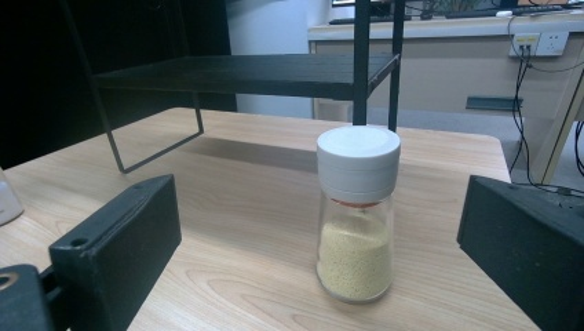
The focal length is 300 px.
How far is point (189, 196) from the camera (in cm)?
45.7
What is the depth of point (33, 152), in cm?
105.1
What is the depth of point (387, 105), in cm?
172.2
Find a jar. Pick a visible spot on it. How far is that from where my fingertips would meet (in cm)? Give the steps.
Where the fingertips would meet: pixel (315, 183), depth ≈ 11.2 cm
Jar: pixel (357, 148), depth ≈ 21.3 cm
Forward = object depth - fingertip depth = 21.3 - 11.2 = 10.1 cm
Right of the fingertips ≈ 3.8 cm
Down from the fingertips ≈ -1.9 cm
Total distance = √(forward² + right² + down²) = √(10.1² + 3.8² + (-1.9)²) = 11.0 cm
